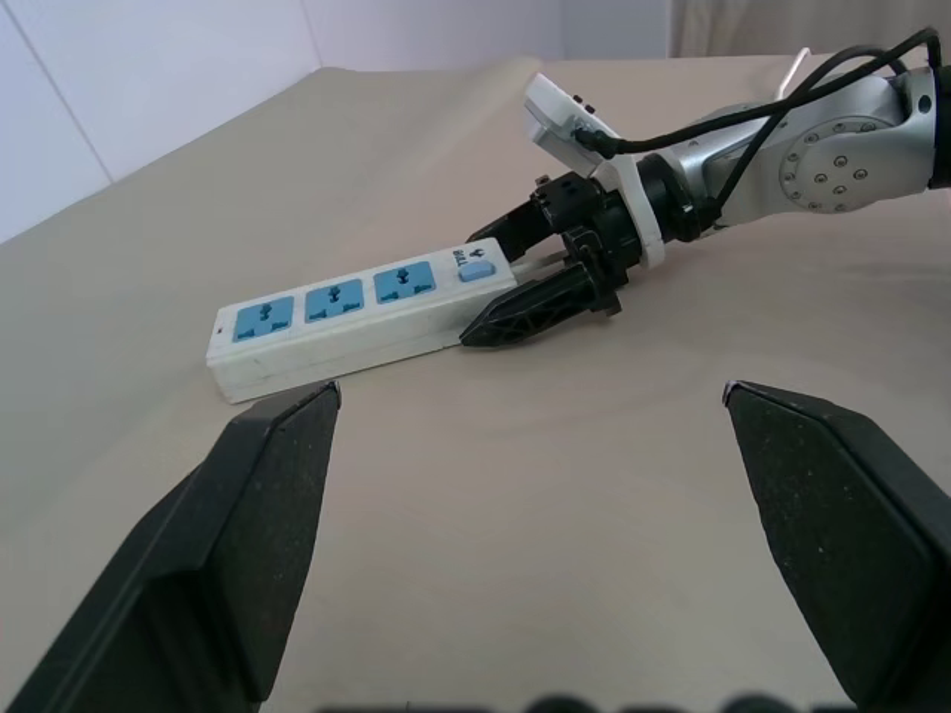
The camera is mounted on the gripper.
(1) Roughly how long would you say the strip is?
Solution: 17.7 cm.
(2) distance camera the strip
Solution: 33.3 cm.
